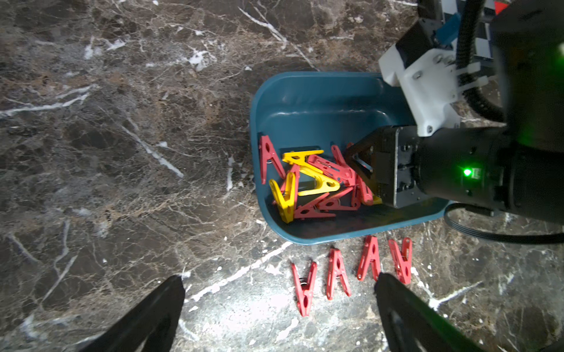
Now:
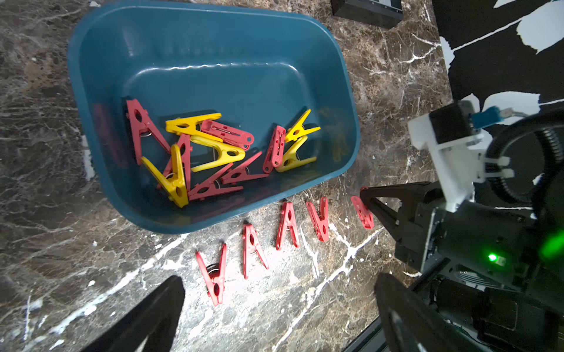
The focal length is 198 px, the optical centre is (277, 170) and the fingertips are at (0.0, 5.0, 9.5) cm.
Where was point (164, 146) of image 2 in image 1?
[281, 172]
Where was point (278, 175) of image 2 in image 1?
[365, 210]
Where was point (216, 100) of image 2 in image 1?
[321, 138]
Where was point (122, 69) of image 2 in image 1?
[261, 114]
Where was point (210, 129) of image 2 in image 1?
[315, 162]
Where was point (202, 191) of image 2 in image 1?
[304, 212]
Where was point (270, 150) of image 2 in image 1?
[358, 188]
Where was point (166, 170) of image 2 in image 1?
[281, 191]
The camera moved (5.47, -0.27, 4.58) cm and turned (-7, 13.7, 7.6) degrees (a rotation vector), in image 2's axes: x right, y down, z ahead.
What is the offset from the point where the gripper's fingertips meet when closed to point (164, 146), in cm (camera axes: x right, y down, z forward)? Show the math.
Same point in image 1: (281, 172)
Lens distortion: small
Corrected for the turn = (281, 172) rotated by (7, -13.7, -7.6) degrees = (231, 150)
Shift in x = 231 - 164 = 67 px
Pixels from centre = 231 - 277 = -46 px
Depth = (focal length * move right - pixels from centre * move ahead) / shift = (198 * 5.47 - (-46) * 4.58) / 67 = (1083.06 - (-210.68)) / 67 = 1293.74 / 67 = 19.3 cm
Right of the camera ~ -10.9 cm
Down from the camera ~ -2.2 cm
Offset = (right, down, depth) - fingertips = (-10.9, -2.2, 19.3) - (0.0, 5.0, 9.5) = (-10.9, -7.2, 9.8) cm
Between the fingers? no
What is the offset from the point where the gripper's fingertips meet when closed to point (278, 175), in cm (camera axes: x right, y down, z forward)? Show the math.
Same point in image 1: (365, 210)
Lens distortion: small
Corrected for the turn = (365, 210) rotated by (7, -13.7, -7.6) degrees = (315, 175)
Shift in x = 315 - 278 = 37 px
Pixels from centre = 315 - 277 = 38 px
Depth = (focal length * move right - pixels from centre * move ahead) / shift = (198 * 5.47 - 38 * 4.58) / 37 = (1083.06 - 174.04) / 37 = 909.02 / 37 = 24.6 cm
Right of the camera = (x - centre x) * depth / focal length = (278 - 277) * 24.6 / 198 = 0.1 cm
Down from the camera = (y - centre y) * depth / focal length = (175 - 170) * 24.6 / 198 = 0.6 cm
Offset = (right, down, depth) - fingertips = (0.1, 0.6, 24.6) - (0.0, 5.0, 9.5) = (0.1, -4.4, 15.1) cm
Between the fingers? no
